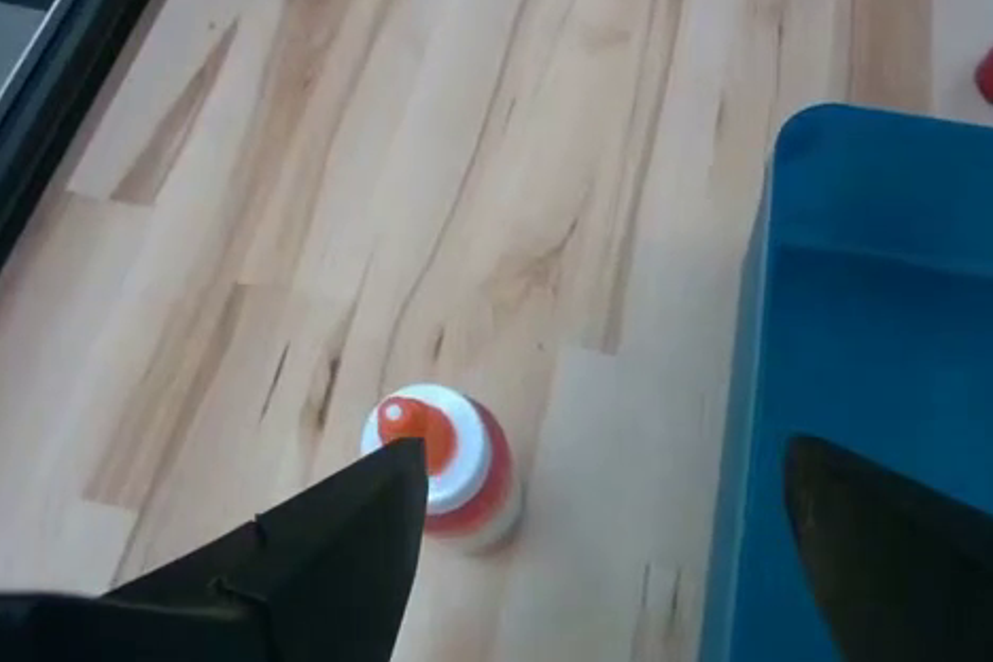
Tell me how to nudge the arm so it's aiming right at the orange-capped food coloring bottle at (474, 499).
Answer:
You'd go 1.1 inches left and 1.2 inches down.
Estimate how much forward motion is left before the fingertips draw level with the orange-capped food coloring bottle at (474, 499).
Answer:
1.6 inches ahead.
